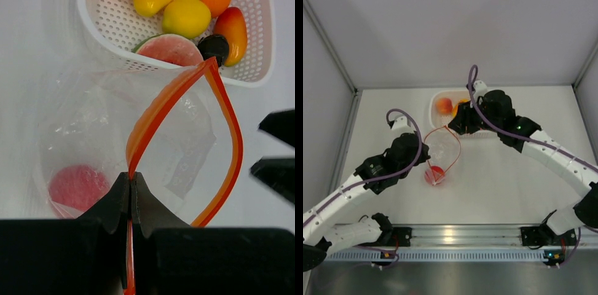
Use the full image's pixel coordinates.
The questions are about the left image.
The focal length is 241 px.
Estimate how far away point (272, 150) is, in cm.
51.8
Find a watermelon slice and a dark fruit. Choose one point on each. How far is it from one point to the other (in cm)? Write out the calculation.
Watermelon slice: at (170, 50), depth ≈ 40.0 cm
Dark fruit: at (213, 46), depth ≈ 42.5 cm
Gap across the image ≈ 8.3 cm
Depth gap = 42.5 − 40.0 = 2.5 cm
Straight-line distance = √(gap across the image² + depth gap²) = √(8.3² + 2.5²) = 8.7 cm
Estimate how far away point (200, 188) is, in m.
0.438
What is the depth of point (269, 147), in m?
0.516
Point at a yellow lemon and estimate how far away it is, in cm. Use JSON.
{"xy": [187, 16], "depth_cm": 39.8}
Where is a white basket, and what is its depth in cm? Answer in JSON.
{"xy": [114, 27], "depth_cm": 40.2}
